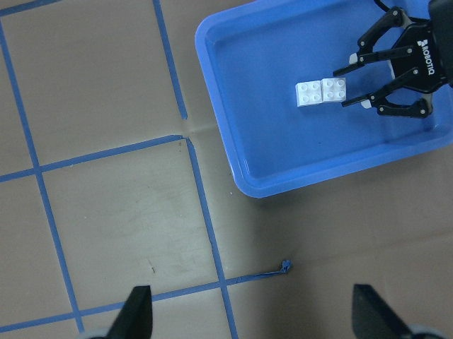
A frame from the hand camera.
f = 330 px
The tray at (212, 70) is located 0.359 meters from the end effector's fingertips.
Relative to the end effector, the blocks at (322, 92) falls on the right.
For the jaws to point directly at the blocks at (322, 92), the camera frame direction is up.
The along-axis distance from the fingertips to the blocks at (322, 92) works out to 0.330 meters.
